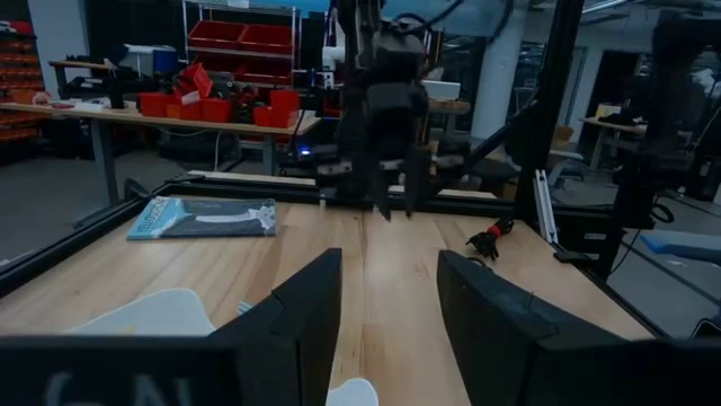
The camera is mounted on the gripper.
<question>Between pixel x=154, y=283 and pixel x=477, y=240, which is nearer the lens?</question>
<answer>Closer: pixel x=154, y=283</answer>
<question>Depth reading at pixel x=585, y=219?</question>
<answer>Maybe 649 mm.</answer>
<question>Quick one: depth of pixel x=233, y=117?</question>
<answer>2064 mm, roughly.</answer>
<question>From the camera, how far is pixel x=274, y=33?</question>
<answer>Approximately 3487 mm.</answer>
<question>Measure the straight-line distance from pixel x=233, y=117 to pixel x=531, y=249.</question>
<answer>Approximately 1859 mm.</answer>
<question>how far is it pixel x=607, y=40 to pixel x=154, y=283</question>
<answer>Roughly 5312 mm in a straight line.</answer>
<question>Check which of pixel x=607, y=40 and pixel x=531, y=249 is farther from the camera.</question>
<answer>Pixel x=607, y=40 is the farther one.</answer>
